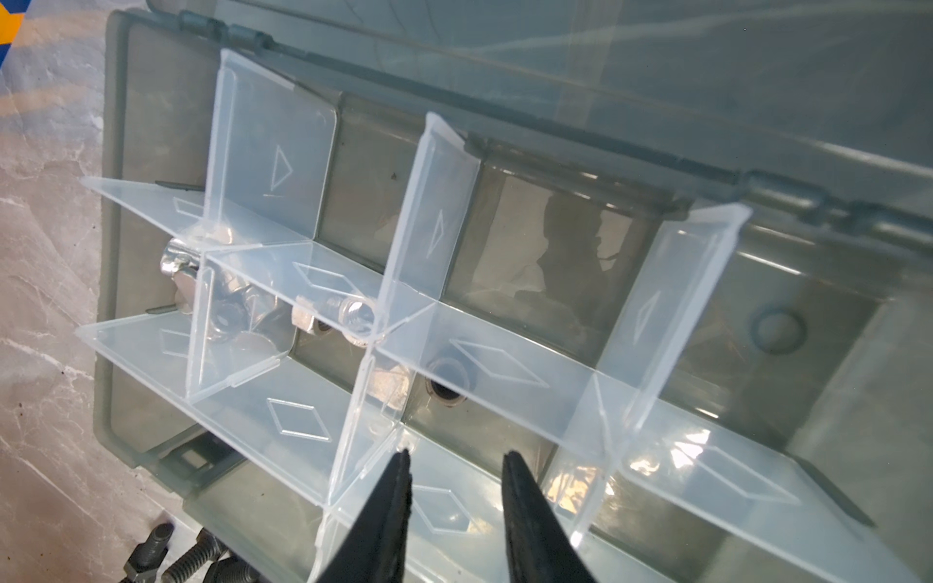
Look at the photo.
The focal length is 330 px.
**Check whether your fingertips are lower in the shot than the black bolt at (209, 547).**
no

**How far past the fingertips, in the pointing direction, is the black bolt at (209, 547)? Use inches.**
2.5 in

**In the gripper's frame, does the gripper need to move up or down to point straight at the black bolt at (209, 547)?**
down

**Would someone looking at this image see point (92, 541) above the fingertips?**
no

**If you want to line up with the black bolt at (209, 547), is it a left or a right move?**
left

